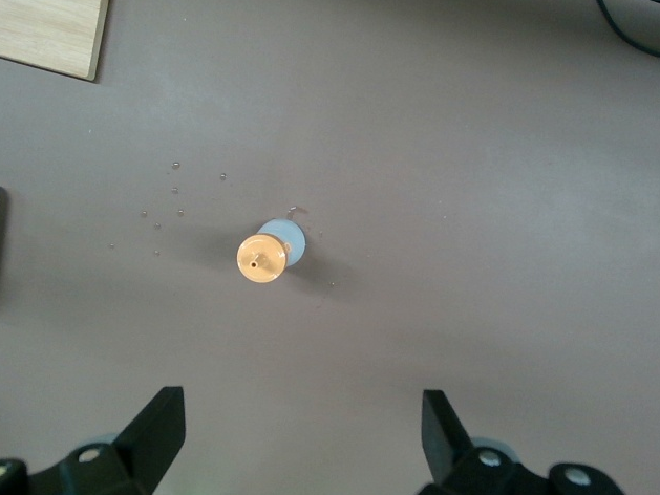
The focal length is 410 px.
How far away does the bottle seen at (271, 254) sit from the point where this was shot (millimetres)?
About 435 millimetres
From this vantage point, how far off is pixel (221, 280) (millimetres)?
About 605 millimetres
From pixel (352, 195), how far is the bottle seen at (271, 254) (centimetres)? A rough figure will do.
About 20 centimetres
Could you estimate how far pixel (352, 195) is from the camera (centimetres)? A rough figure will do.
About 59 centimetres
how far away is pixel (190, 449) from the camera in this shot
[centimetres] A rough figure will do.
About 64 centimetres
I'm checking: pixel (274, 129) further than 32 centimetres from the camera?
Yes
